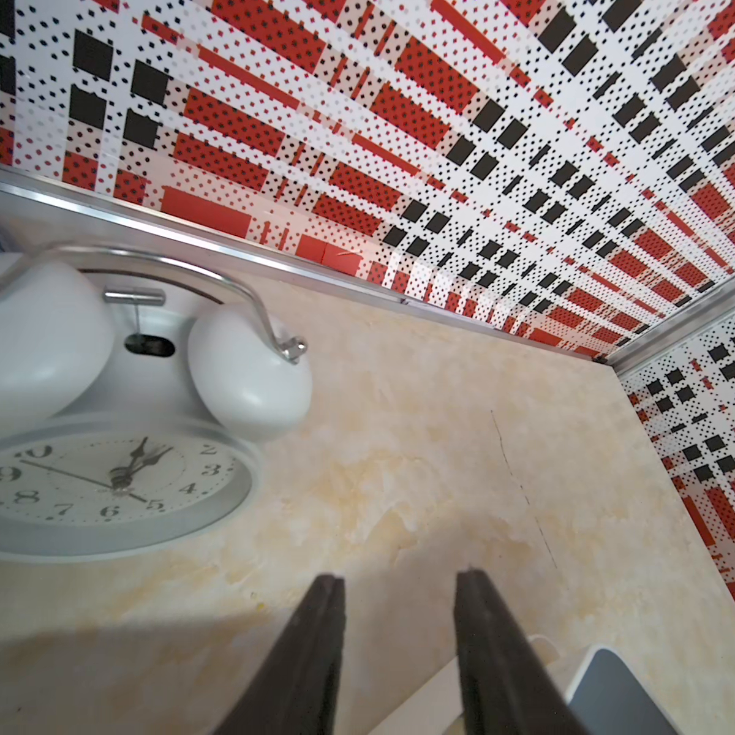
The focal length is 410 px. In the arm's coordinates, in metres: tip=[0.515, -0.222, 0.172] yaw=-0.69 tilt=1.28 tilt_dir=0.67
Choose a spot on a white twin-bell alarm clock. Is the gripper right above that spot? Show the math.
White twin-bell alarm clock: at (88, 489)
Going straight down, the gripper lands at: (203, 683)
Gap right in the picture ≈ -0.073 m
Gap up in the picture ≈ 0.047 m
Picture right, in the arm's axes = (cos(yaw), sin(yaw)) = (cos(-0.69), sin(-0.69)) = (0.771, -0.637)
Picture up, in the arm's axes = (-sin(yaw), cos(yaw)) = (0.637, 0.771)
Move = gap right * picture right + gap up * picture up = -0.073 * (0.771, -0.637) + 0.047 * (0.637, 0.771) = (-0.026, 0.083) m
New position = tip + move = (0.515, -0.222) + (-0.026, 0.083) = (0.489, -0.139) m
Length of the move = sqrt((-0.026)^2 + 0.083^2) = 0.087 m
Lined up (within 0.02 m)? 0.087 >= 0.02, so no
